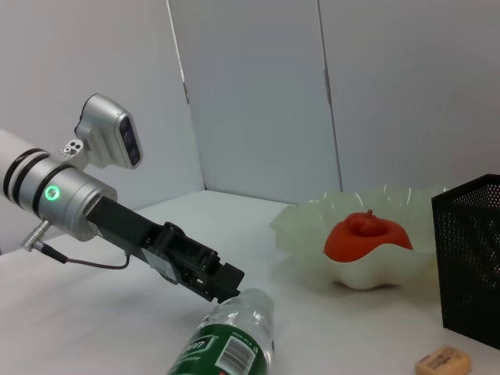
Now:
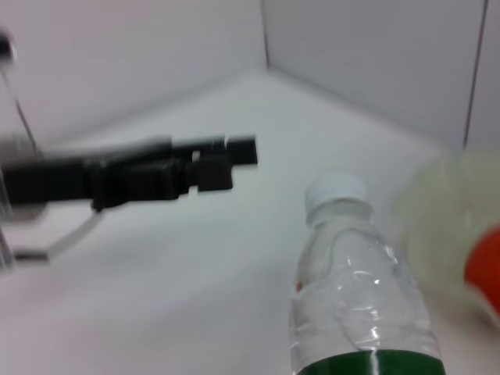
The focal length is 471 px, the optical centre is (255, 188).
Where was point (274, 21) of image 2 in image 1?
[208, 153]
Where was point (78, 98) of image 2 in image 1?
hidden
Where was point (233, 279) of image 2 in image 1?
[156, 302]
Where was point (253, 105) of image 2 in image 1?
[191, 210]
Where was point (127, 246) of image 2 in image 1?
[72, 296]
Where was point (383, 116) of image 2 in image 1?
[291, 204]
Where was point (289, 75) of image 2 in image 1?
[222, 191]
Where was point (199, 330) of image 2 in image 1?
[123, 332]
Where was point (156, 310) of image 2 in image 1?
[89, 327]
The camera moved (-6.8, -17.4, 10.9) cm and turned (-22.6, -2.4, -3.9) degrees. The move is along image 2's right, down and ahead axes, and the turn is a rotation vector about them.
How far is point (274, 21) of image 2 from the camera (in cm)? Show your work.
Match in image 1: (208, 153)
Lens distortion: small
Corrected for the turn = (208, 153) rotated by (22.6, 2.4, 3.9) degrees = (233, -53)
Shift in y = -53 - 21 = -74 px
Pixels from centre = -53 - 188 = -241 px
Depth = (focal length × move down - pixels from centre × move ahead) / shift = (471 × (-17.4) - (-241) × 10.9) / (-74) = (-8195.4 - (-2626.9)) / (-74) = -5568.5 / (-74) = 75.2 cm
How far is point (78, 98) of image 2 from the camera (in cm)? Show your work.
Match in image 1: hidden, so can't triangulate
Estimated depth ≈ 67.3 cm
